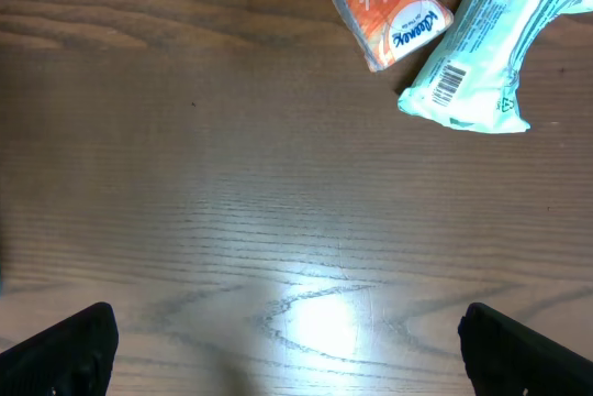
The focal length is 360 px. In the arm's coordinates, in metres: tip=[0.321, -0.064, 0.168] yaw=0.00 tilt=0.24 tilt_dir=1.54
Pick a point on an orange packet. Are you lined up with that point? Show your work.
Orange packet: pixel (393, 25)
Going straight down, the gripper lands at: (282, 192)
Offset right in the image ≈ 0.065 m
Offset up in the image ≈ 0.109 m
Image right, in the arm's axes = (cos(yaw), sin(yaw)) = (cos(0.00), sin(0.00)) = (1.000, 0.000)
Image up, in the arm's axes = (-sin(yaw), cos(yaw)) = (0.000, 1.000)
Move = offset right × image right + offset up × image up = 0.065 × (1.000, 0.000) + 0.109 × (0.000, 1.000) = (0.065, 0.109) m
New position = tip + move = (0.321, -0.064) + (0.065, 0.109) = (0.386, 0.045) m
Length of the move = √(0.065² + 0.109²) = 0.127 m
Lined up (within 0.02 m)? 0.127 ≥ 0.02, so no
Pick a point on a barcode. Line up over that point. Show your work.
Barcode: pixel (451, 73)
Going straight down, the gripper lands at: (282, 192)
Offset right in the image ≈ 0.103 m
Offset up in the image ≈ 0.083 m
Image right, in the arm's axes = (cos(yaw), sin(yaw)) = (cos(0.00), sin(0.00)) = (1.000, 0.000)
Image up, in the arm's axes = (-sin(yaw), cos(yaw)) = (0.000, 1.000)
Move = offset right × image right + offset up × image up = 0.103 × (1.000, 0.000) + 0.083 × (0.000, 1.000) = (0.103, 0.083) m
New position = tip + move = (0.321, -0.064) + (0.103, 0.083) = (0.424, 0.019) m
Length of the move = √(0.103² + 0.083²) = 0.132 m
Lined up already (within 0.02 m)? 0.132 ≥ 0.02, so no
